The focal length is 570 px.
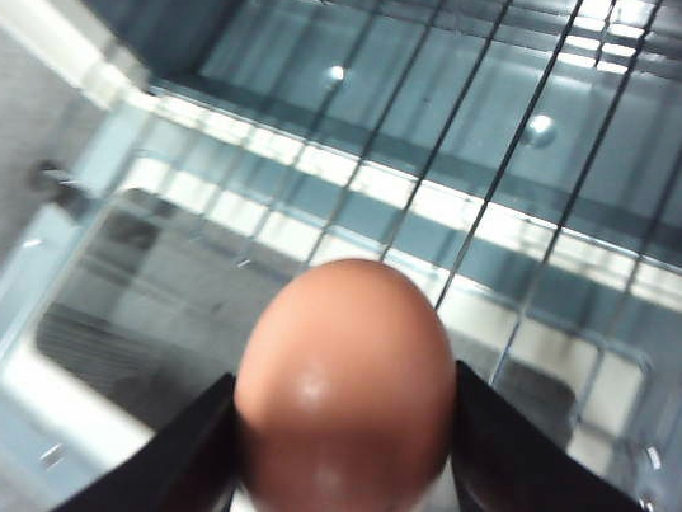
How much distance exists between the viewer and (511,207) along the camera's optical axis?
0.755 feet

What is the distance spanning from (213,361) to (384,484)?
0.635ft

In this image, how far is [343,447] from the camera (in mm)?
92

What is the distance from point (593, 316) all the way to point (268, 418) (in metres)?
0.155

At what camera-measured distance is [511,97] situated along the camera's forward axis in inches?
9.89

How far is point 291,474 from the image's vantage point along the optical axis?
94 mm

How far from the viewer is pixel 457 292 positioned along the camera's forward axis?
227 mm

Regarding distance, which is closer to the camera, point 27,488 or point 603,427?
point 603,427

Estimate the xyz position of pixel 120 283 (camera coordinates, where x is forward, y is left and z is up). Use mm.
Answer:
(305, 117, -15)

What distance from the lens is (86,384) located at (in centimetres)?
29.0

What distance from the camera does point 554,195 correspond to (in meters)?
0.228

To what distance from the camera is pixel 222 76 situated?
30.2 centimetres

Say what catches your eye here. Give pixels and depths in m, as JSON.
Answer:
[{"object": "reddish-brown egg", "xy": [346, 403], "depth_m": 0.093}]

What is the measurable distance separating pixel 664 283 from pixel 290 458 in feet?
0.551

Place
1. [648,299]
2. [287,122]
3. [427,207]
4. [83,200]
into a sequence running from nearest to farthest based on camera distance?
[648,299], [427,207], [287,122], [83,200]

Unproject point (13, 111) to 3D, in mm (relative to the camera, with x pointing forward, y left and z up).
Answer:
(377, 215, 95)

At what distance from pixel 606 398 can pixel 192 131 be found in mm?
215
